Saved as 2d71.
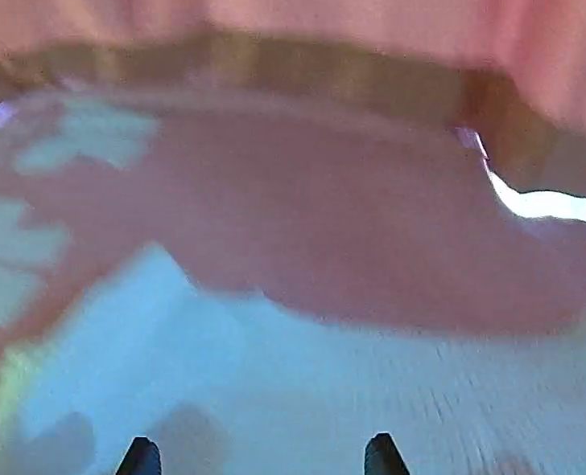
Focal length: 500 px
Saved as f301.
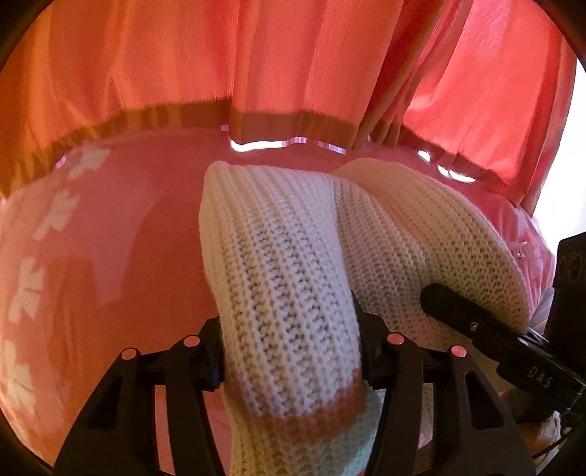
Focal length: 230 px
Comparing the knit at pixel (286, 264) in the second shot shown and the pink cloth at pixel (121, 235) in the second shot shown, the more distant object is the pink cloth.
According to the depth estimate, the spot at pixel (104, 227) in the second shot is 9.3 inches from the camera.
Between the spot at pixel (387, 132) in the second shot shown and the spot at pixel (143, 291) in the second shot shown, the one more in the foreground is the spot at pixel (143, 291) in the second shot shown.
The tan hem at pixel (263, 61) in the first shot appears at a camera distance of 14.8 inches.
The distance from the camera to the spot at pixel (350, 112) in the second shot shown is 15.6 inches.
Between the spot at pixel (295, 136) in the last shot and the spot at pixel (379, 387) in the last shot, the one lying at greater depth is the spot at pixel (295, 136) in the last shot.
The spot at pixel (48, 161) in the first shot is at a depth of 13.1 inches.
